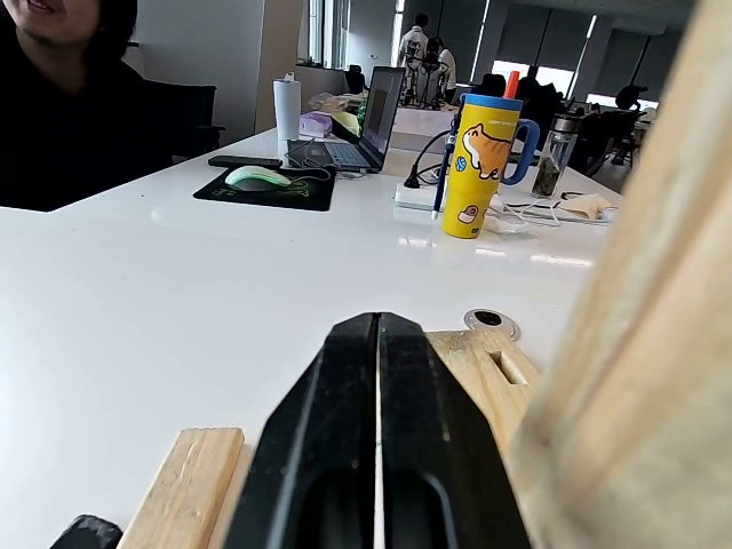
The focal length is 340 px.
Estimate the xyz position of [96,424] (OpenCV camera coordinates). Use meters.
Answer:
(-0.179, 0.081, 0.224)

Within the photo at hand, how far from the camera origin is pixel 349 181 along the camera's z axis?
2.726 feet

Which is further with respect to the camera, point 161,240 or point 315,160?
point 315,160

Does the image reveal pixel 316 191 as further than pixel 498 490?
Yes

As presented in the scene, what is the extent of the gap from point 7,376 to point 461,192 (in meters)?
0.557

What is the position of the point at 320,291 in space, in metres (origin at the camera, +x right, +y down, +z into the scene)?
(-0.060, -0.010, 0.393)

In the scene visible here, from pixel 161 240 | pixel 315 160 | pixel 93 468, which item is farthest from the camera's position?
pixel 315 160

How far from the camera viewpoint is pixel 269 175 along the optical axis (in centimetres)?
68.9

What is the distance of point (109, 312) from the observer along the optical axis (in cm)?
32.1

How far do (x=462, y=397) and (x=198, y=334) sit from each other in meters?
0.300

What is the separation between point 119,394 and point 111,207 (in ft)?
1.389

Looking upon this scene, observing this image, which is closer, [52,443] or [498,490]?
[498,490]

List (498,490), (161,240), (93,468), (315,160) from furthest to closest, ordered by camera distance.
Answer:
(315,160) → (161,240) → (93,468) → (498,490)

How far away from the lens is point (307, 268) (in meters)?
0.435

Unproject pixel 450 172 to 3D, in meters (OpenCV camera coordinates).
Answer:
(0.125, -0.209, 0.566)

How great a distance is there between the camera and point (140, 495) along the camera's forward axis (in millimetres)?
190

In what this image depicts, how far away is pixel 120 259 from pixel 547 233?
669 mm

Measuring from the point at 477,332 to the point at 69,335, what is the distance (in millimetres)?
352

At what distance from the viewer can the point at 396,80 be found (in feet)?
2.845

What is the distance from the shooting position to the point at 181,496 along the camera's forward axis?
17.4cm

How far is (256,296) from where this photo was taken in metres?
0.369

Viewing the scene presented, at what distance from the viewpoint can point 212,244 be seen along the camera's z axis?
0.465 m

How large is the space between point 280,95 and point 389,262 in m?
0.925
